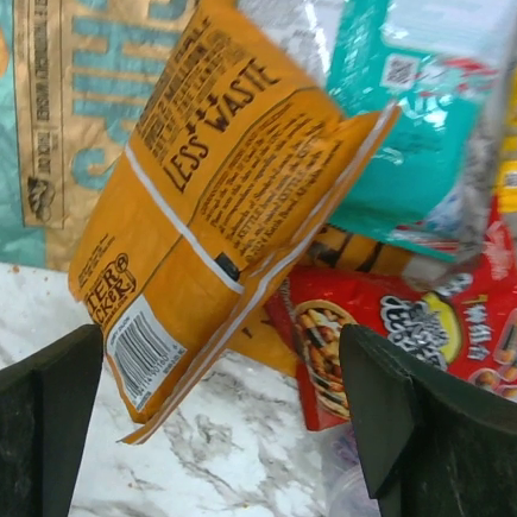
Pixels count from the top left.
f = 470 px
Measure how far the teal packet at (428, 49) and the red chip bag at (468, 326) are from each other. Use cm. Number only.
11.9
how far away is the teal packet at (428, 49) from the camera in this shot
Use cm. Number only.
19.3
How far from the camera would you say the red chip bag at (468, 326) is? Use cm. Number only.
20.5
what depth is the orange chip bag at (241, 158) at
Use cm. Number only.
17.2
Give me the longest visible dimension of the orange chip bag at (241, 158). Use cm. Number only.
14.4
